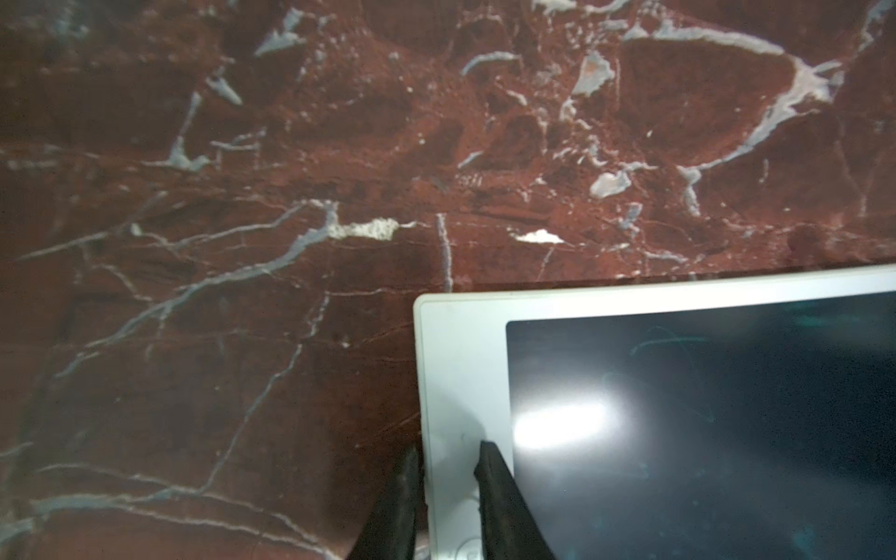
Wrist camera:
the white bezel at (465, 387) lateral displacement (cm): right by 0.5
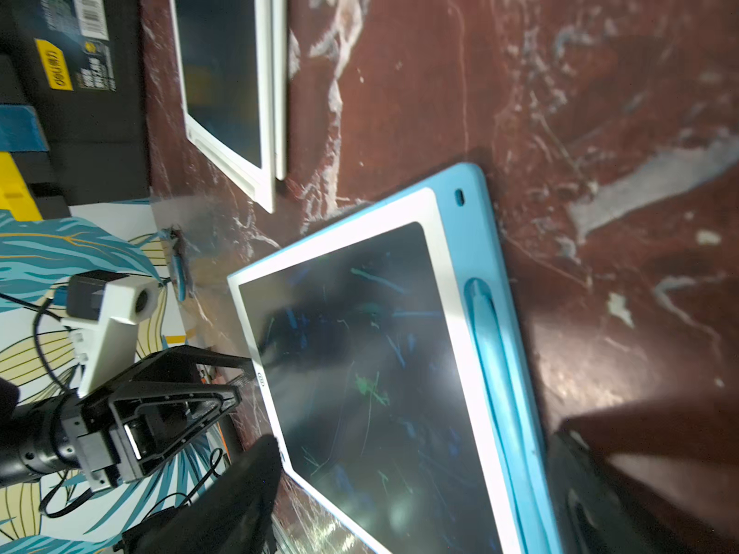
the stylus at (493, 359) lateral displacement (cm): right by 2.6
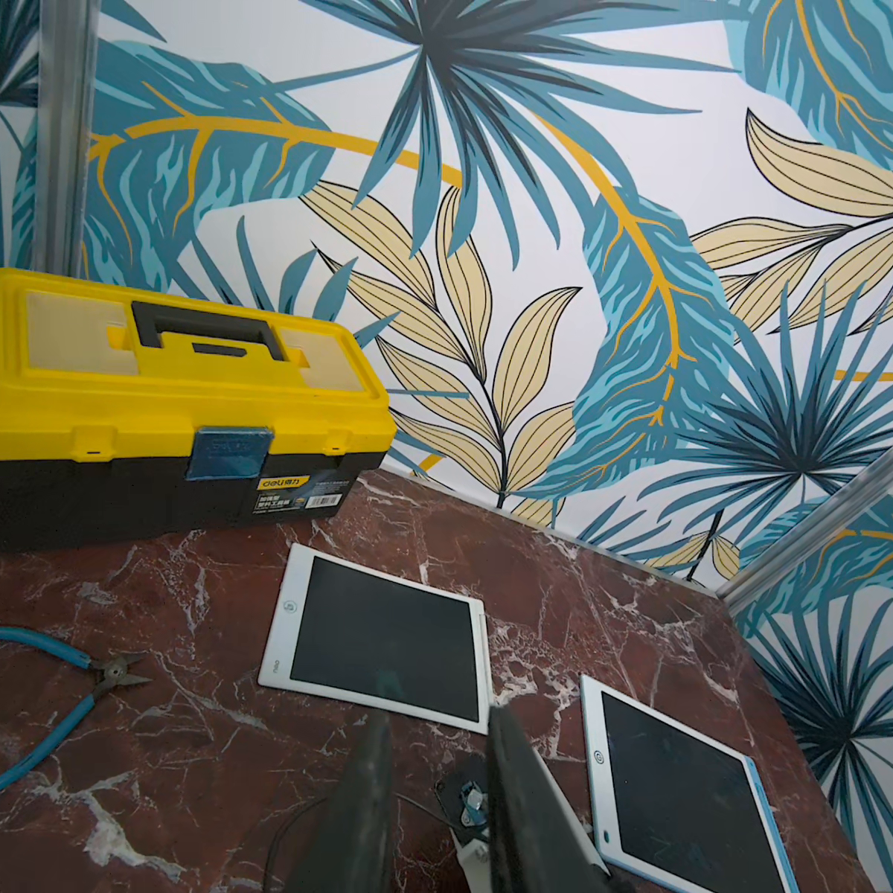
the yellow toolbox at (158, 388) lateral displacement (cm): left by 21.9
